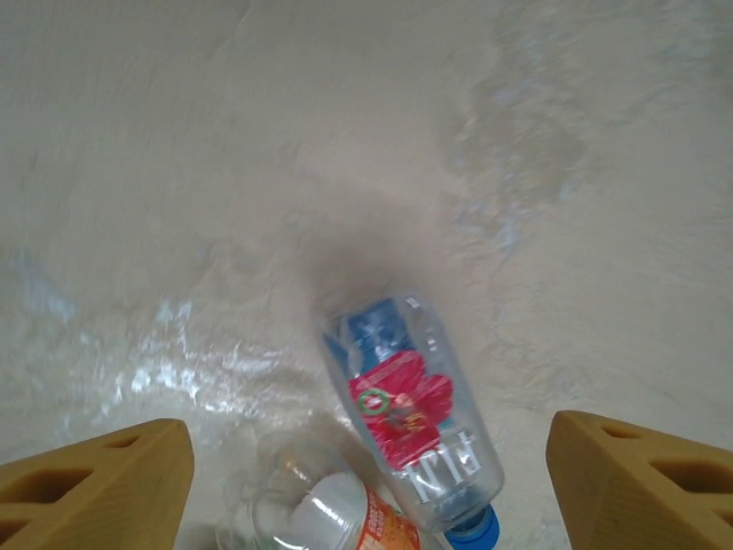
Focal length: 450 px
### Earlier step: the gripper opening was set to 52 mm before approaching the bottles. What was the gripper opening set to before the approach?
52 mm

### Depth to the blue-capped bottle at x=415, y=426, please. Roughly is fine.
The camera is 0.19 m from the blue-capped bottle at x=415, y=426.

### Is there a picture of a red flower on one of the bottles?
Yes, there is

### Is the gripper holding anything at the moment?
No, nothing

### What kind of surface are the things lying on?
They are on a dull greyish-beige surface with some shiny, worn-looking patches.

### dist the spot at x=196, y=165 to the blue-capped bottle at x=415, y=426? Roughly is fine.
0.15 m or so.

